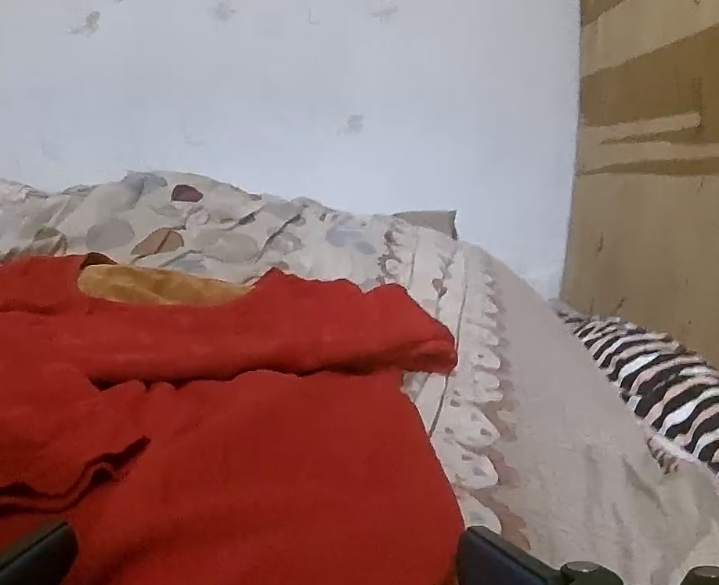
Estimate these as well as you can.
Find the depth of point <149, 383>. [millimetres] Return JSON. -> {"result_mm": 267}
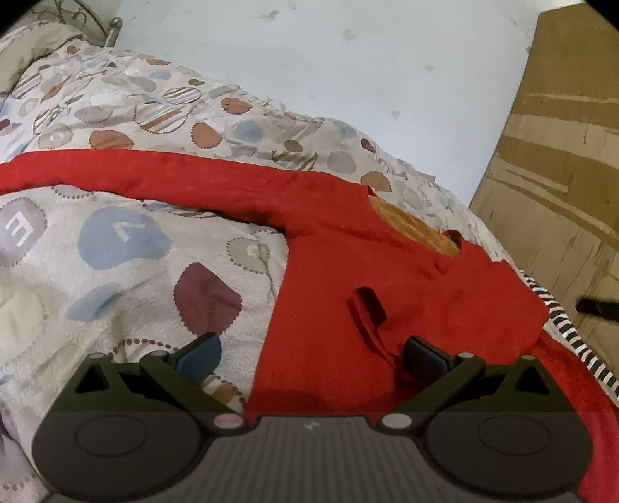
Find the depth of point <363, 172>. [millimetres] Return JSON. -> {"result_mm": 491}
